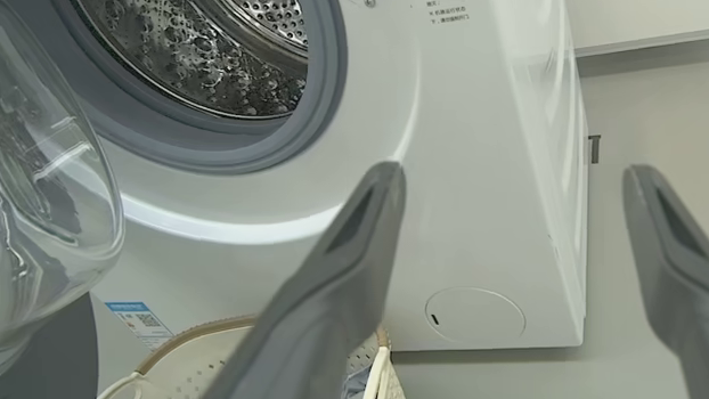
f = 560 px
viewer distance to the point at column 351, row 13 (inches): 16.3
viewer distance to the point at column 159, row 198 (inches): 24.5
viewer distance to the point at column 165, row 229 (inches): 24.6
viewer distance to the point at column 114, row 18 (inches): 27.1
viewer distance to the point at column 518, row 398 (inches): 23.3
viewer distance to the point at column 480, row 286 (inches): 21.5
